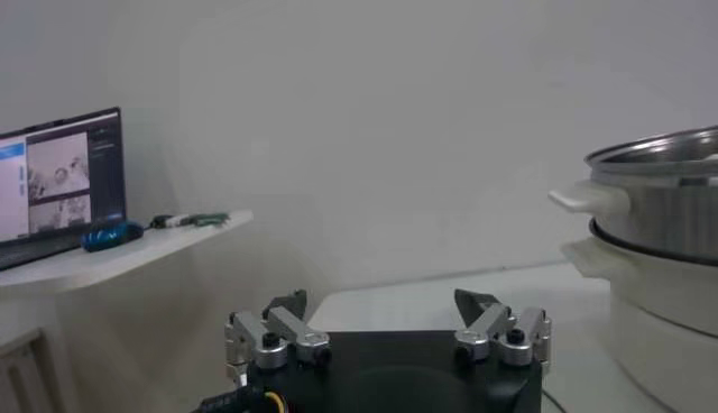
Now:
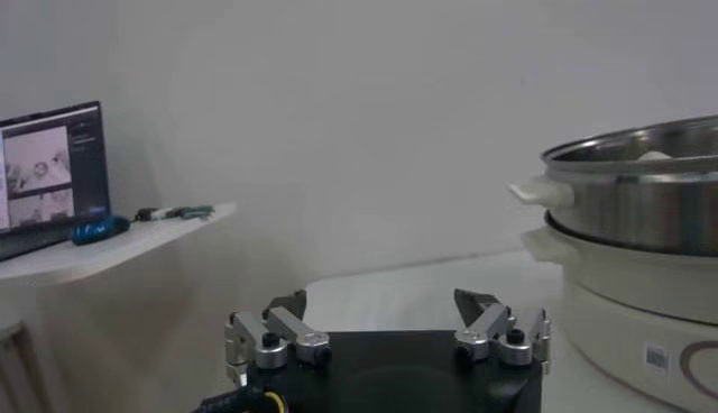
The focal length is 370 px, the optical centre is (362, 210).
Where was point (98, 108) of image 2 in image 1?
[118, 114]
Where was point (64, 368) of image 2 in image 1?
[79, 376]
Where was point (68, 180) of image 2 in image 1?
[87, 186]
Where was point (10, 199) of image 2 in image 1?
[31, 205]
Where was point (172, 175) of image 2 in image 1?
[189, 181]
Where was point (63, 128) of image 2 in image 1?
[83, 134]
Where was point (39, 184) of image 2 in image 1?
[58, 190]
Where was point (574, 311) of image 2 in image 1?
[625, 332]
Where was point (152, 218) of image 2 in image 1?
[166, 225]
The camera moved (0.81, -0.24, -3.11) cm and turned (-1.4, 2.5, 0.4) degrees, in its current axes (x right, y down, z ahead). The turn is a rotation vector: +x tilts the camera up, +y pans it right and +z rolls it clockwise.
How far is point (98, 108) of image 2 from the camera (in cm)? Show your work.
Match in image 1: (118, 114)
Lens distortion: small
With the camera's turn undone = (118, 114) rotated by (1.4, -2.5, -0.4) degrees = (92, 103)
Shift in x = 92 - 98 = -6 px, too small to triangulate
Depth by eye ≈ 74.2 cm
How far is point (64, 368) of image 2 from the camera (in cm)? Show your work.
Match in image 1: (79, 376)
Lens distortion: small
With the camera's turn undone = (79, 376) rotated by (1.4, -2.5, -0.4) degrees = (57, 373)
Shift in x = 57 - 64 = -7 px, too small to triangulate
Depth by eye ≈ 98.5 cm
